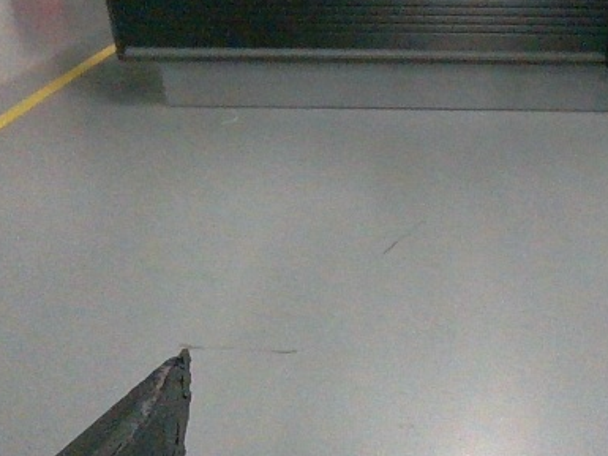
Give me the range from the camera to the point at (458,48).
(A) 66.7 cm
(B) 166.8 cm
(C) 105.5 cm
B
The point at (169,393) from the point at (454,40), distance?
(A) 265.2 cm
(B) 170.8 cm
B
Estimate the real-world distance between the point at (428,409) and the point at (458,48).
(A) 112.9 cm
(B) 410.3 cm
(C) 266.9 cm
(D) 173.6 cm
A
Compare the depth of the point at (435,425) and the point at (454,40); which is closer to the camera?
(A) the point at (435,425)
(B) the point at (454,40)
A
Give me the range from the camera to the point at (428,409).
(A) 19.6 cm
(B) 40.8 cm
(C) 84.7 cm
C
What's the z-distance of the point at (169,393) from the camera?
(A) 18.0 cm
(B) 9.5 cm
(C) 34.0 cm
B
